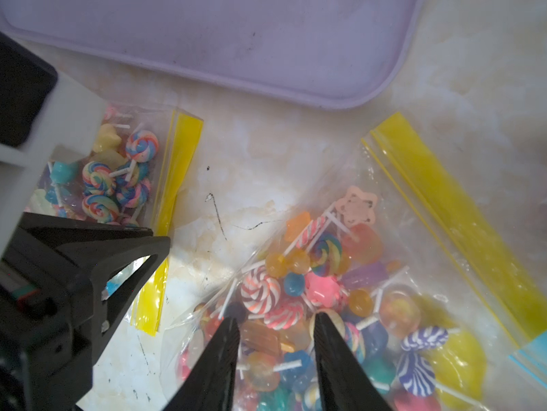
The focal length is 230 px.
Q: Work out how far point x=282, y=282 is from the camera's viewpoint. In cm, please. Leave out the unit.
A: 15.2
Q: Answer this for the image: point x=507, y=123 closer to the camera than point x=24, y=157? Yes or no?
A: No.
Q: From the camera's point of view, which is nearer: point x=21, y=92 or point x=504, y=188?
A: point x=21, y=92
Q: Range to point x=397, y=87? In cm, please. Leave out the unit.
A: 13.6
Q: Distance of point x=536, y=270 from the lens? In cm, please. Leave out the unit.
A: 12.5
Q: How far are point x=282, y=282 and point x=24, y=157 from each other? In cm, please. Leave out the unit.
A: 13.2
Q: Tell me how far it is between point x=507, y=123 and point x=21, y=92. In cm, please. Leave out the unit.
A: 21.8
